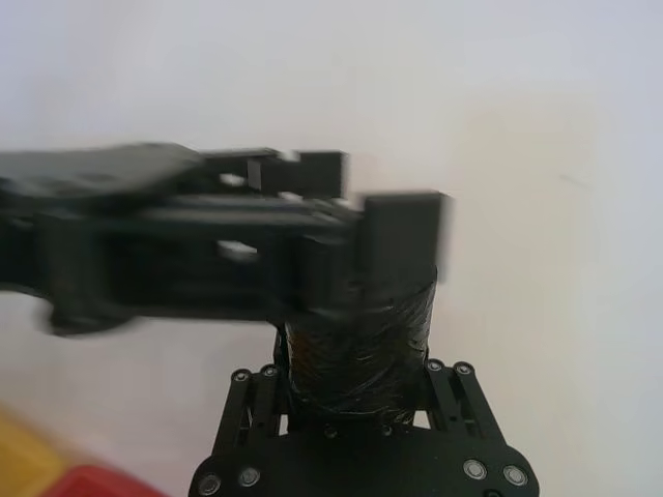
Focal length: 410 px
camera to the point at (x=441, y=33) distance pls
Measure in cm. about 21.3 cm
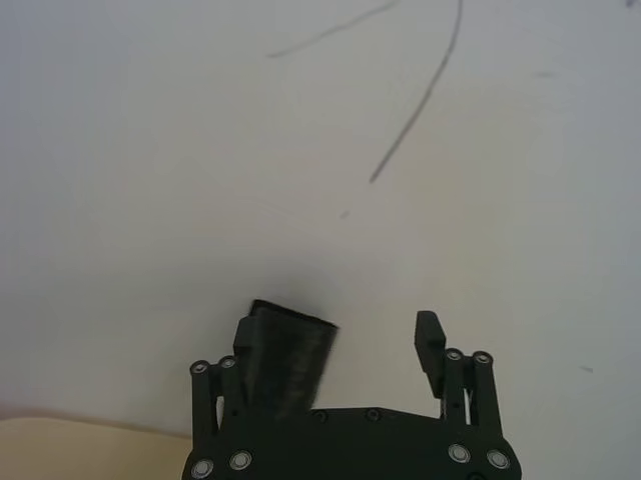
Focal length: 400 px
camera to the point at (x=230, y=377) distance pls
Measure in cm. about 13.9 cm
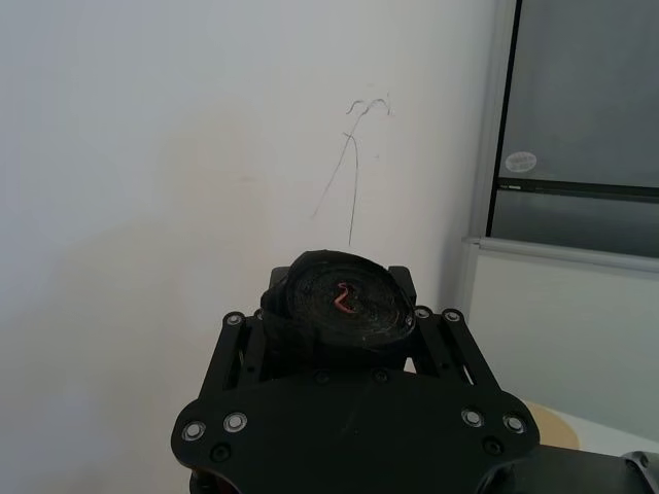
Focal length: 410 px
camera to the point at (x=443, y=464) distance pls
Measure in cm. about 10.8 cm
